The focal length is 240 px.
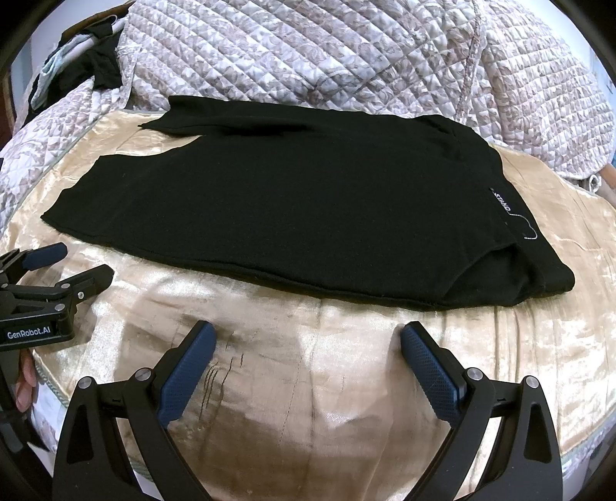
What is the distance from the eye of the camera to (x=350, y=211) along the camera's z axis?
0.15 meters

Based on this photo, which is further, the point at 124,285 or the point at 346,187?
the point at 346,187

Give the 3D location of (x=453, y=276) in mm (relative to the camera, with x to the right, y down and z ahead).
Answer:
(84, 10, 116)

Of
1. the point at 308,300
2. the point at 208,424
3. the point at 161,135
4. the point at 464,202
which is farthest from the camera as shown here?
the point at 161,135

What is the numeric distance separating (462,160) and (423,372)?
24.9 centimetres

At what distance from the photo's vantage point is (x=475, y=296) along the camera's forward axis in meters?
0.11

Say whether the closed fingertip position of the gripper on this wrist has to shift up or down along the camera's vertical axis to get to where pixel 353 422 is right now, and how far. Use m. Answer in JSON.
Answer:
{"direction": "down", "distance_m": 0.031}

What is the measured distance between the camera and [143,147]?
0.921 ft

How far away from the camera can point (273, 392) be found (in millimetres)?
88

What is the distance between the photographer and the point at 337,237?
0.452 ft

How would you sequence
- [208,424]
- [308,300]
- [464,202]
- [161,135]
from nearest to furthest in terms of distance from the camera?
[208,424] < [308,300] < [464,202] < [161,135]

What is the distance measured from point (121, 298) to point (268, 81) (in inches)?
17.06

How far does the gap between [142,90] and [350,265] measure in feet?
2.02

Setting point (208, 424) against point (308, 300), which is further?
point (308, 300)

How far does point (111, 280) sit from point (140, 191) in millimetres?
93

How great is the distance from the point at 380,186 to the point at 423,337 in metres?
0.12

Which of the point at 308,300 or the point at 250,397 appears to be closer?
the point at 250,397

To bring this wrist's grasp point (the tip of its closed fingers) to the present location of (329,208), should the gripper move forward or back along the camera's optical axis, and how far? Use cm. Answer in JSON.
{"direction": "forward", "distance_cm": 2.6}

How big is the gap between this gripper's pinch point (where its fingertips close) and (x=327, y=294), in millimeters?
23

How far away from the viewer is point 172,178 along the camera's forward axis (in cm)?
18.6

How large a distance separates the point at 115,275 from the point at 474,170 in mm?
350

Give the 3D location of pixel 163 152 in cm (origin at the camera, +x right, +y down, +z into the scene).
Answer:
(-20.6, -15.3, 27.2)

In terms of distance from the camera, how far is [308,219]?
14.8 cm

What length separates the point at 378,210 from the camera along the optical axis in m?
0.15

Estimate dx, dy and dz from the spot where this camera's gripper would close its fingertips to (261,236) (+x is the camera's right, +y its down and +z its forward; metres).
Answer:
(-0.027, -0.049, 0.009)

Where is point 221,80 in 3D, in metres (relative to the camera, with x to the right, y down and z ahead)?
(-0.169, -0.356, 0.353)

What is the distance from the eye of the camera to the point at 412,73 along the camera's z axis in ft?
1.00
